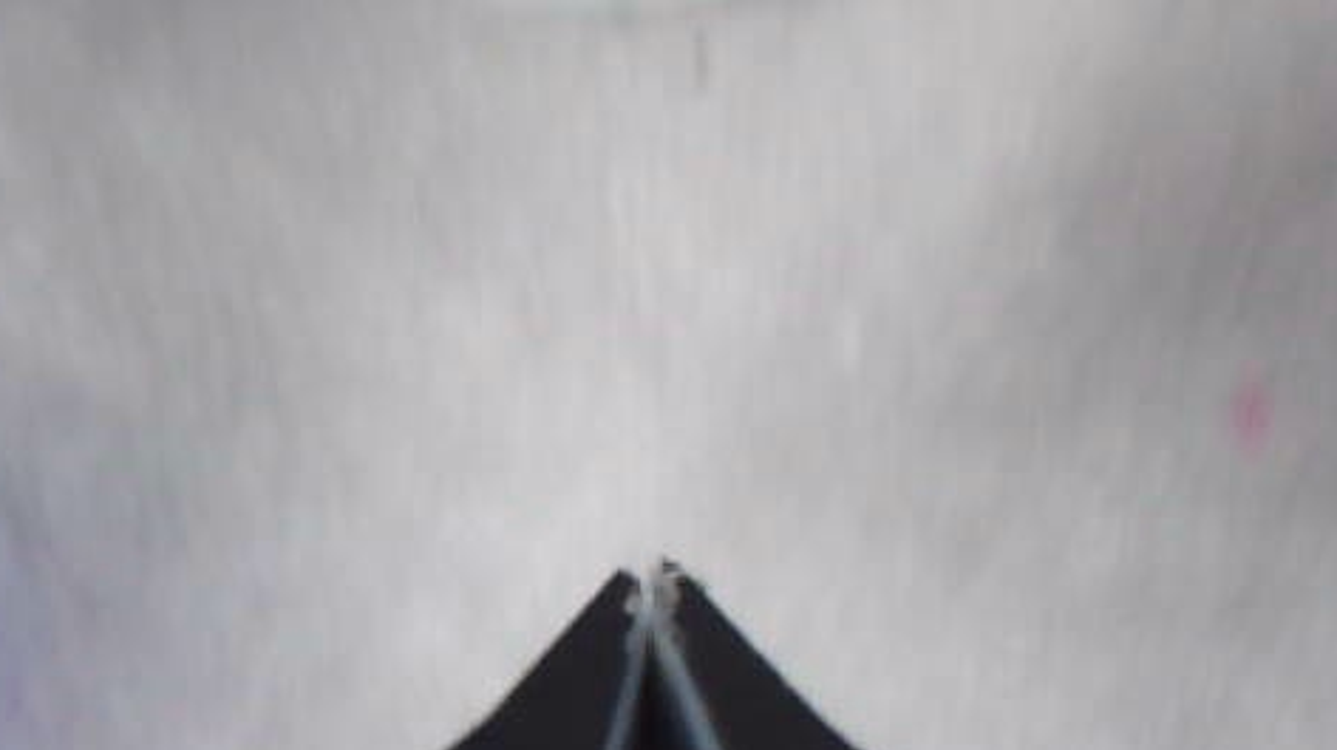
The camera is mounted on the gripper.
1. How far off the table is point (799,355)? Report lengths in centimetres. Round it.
Approximately 0 cm
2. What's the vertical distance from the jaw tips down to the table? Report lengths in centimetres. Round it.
Approximately 18 cm
